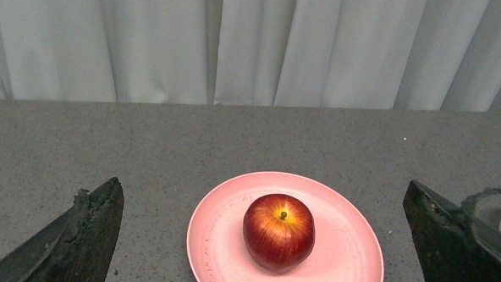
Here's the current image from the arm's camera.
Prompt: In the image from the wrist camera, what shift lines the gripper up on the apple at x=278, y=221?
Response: Right 4.2 centimetres, down 19.8 centimetres

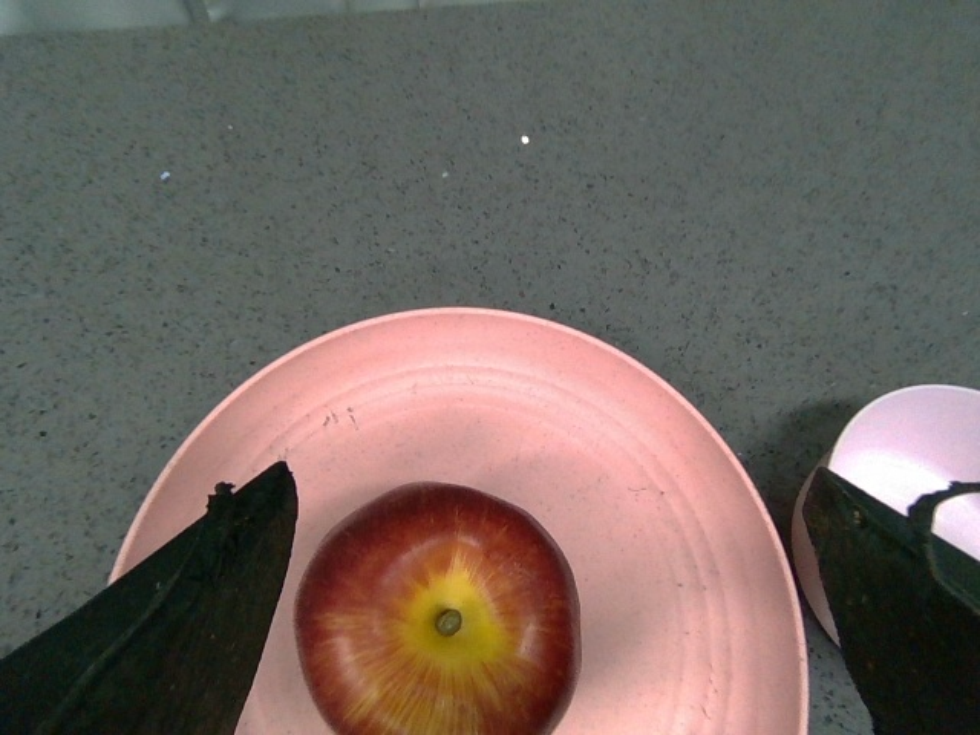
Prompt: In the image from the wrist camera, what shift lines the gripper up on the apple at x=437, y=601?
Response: Left 2.3 centimetres, down 5.6 centimetres

